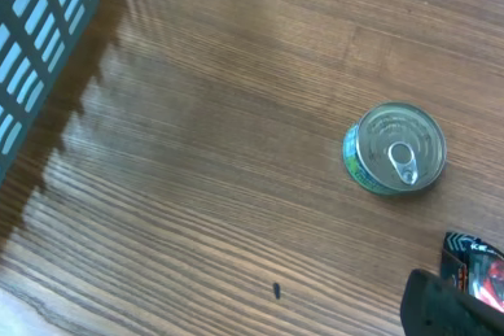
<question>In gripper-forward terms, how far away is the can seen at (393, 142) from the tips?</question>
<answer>Roughly 23.9 cm ahead of the tips.</answer>
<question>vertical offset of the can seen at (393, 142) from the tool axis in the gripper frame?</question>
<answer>You'd move 7.6 cm down.</answer>
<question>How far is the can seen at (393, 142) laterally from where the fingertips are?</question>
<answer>Should be 16.4 cm to the right.</answer>
